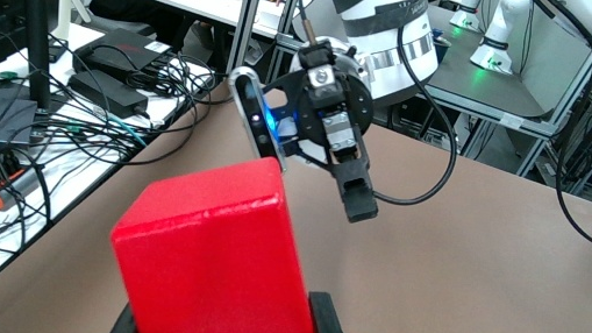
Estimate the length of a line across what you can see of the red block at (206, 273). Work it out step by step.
True span ≈ 4.8 cm
Opposite edges: (127, 291), (297, 253)
Span in pixels = √((297 − 127)² + (291 − 253)²) = 174 px
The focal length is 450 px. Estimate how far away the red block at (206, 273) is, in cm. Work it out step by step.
Distance = focal length × true span ÷ span in pixels = 450 × 4.8 ÷ 174 = 12.4 cm
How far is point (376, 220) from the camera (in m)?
0.952
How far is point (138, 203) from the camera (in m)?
0.142
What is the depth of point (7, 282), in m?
0.611
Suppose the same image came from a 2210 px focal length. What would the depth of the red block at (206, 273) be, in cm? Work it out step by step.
Distance = focal length × true span ÷ span in pixels = 2210 × 4.8 ÷ 174 = 61.0 cm
